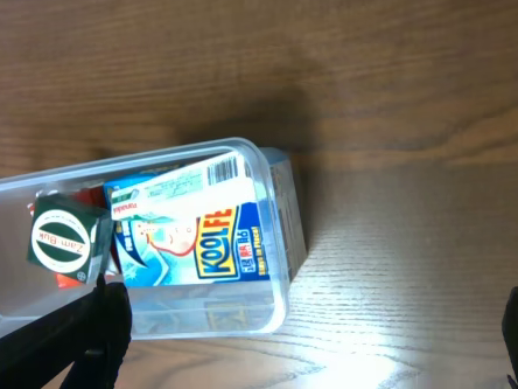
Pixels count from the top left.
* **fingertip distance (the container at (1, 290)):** 40.8 cm
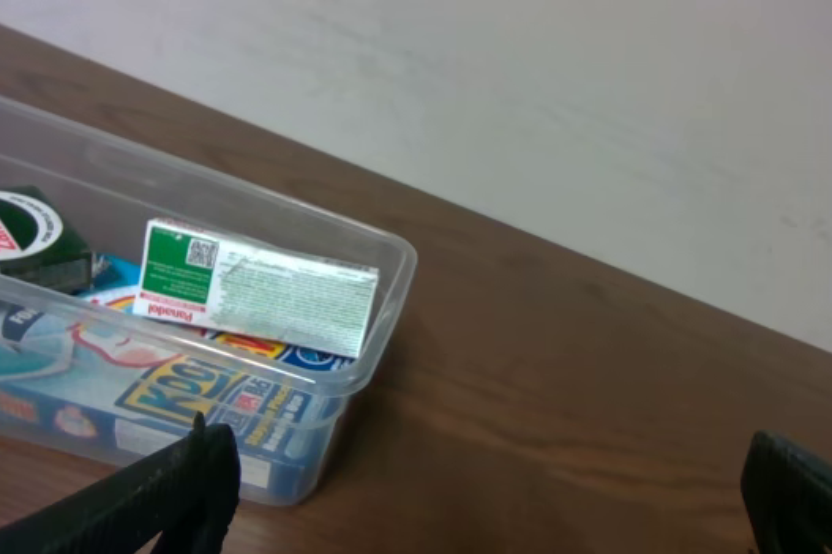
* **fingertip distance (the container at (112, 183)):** 29.7 cm
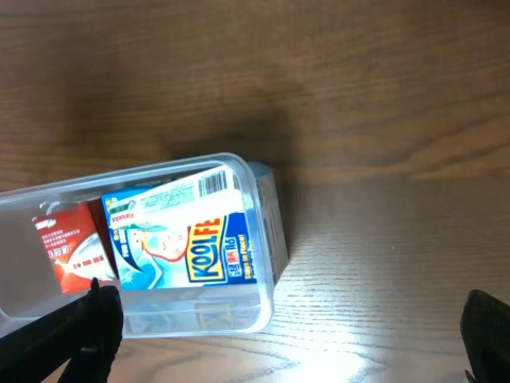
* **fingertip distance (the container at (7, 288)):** 40.2 cm
